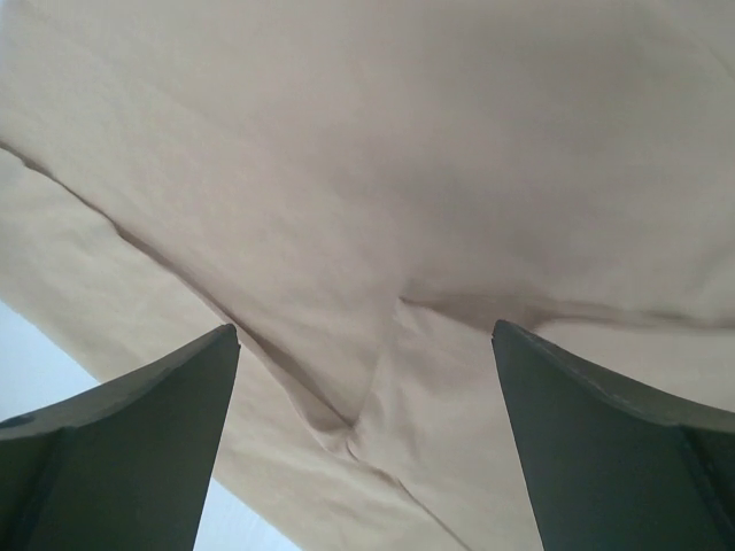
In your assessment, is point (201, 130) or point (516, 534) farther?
point (201, 130)

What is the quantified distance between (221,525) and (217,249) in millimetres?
198

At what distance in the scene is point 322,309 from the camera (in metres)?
0.27

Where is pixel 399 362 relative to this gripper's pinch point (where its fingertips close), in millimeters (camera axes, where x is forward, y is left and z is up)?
(109, -21, -29)

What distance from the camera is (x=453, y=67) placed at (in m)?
0.23

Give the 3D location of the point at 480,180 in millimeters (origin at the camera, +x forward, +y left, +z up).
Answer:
(233, -60, 53)

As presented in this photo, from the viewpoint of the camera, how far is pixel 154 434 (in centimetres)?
9.3

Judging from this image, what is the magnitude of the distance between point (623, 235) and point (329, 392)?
18.4cm

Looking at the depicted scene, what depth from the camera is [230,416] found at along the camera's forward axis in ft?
0.99

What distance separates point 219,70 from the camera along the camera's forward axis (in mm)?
275

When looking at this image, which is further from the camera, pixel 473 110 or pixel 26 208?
pixel 26 208

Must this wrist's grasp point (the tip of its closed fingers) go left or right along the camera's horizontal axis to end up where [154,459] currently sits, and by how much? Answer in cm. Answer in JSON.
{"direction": "left", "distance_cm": 4.2}

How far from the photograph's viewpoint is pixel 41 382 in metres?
0.36

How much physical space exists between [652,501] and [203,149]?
28.8 cm

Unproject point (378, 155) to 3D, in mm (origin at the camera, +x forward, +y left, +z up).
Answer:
(249, -7, 70)

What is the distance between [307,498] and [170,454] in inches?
8.53

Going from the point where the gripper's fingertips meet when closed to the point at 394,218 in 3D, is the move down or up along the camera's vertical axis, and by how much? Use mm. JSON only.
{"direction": "up", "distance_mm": 53}

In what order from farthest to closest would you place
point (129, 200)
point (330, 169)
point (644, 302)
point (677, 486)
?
point (129, 200), point (330, 169), point (644, 302), point (677, 486)

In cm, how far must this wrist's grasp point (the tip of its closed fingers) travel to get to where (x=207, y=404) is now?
5.2

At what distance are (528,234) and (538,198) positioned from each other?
19 mm

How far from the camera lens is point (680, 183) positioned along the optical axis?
0.20 meters

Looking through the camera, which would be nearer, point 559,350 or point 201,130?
point 559,350

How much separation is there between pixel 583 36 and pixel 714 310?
0.14 metres

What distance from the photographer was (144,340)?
0.32 meters

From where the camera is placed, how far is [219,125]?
279mm

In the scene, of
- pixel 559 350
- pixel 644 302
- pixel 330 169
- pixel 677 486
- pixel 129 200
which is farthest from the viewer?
pixel 129 200

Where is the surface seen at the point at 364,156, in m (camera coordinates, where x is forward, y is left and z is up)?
(0.252, 0.000, 0.070)
